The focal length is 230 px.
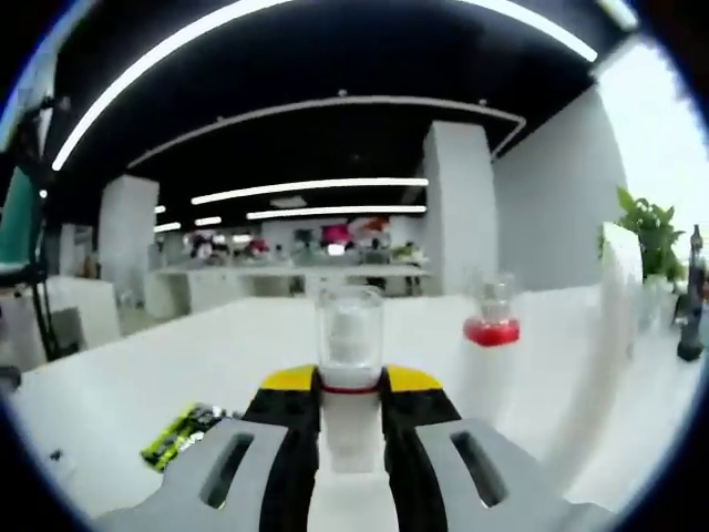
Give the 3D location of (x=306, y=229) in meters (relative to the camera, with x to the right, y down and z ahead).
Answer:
(-0.948, -0.711, 4.764)

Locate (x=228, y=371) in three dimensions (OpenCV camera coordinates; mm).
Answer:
(-193, 168, 303)

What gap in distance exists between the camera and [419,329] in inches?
20.54

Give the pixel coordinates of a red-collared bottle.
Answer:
(492, 355)

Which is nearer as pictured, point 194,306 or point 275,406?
point 275,406

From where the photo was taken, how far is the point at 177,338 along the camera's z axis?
15.70 inches

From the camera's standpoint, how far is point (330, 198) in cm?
467.5

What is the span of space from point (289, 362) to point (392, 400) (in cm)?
32.3

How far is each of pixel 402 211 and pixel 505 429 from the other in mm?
4753

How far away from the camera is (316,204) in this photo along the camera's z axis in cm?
469.7

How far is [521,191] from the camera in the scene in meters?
2.503

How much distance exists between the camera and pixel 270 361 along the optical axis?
355 millimetres

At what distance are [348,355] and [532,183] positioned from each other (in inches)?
130.89

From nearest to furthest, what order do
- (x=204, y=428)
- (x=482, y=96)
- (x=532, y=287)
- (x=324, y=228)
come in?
(x=204, y=428), (x=482, y=96), (x=532, y=287), (x=324, y=228)

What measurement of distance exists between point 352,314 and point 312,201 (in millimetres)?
4837

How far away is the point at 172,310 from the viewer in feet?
8.539

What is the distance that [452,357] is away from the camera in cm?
35.6

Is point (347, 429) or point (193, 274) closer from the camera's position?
point (347, 429)
